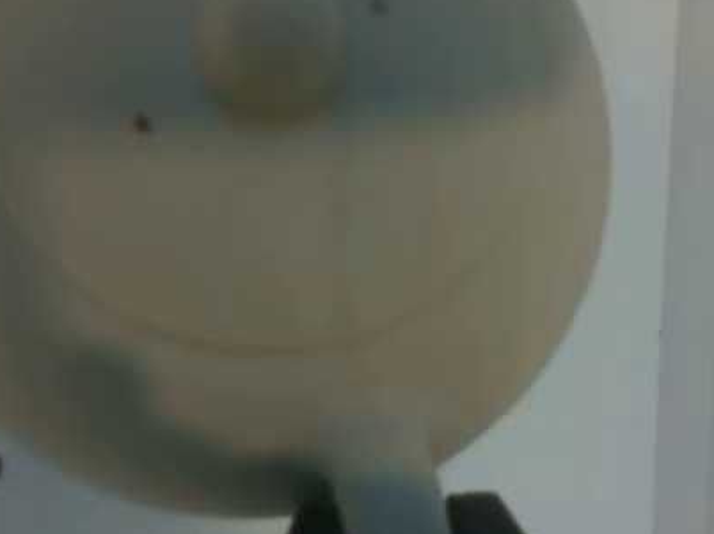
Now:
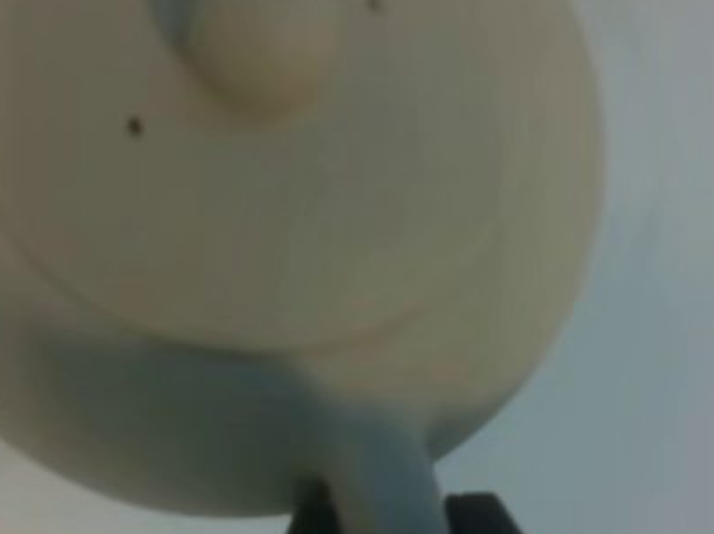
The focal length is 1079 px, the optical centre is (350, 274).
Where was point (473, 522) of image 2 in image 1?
on the gripper
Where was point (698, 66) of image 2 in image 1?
out of view
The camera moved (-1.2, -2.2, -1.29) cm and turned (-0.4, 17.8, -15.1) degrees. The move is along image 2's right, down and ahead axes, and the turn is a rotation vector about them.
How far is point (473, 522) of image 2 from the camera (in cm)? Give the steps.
In image 1: it moves with the camera, so can't triangulate
Estimated depth ≈ 10.6 cm
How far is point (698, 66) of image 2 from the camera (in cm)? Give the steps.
In image 1: out of view, so can't triangulate
Estimated depth ≈ 36.9 cm
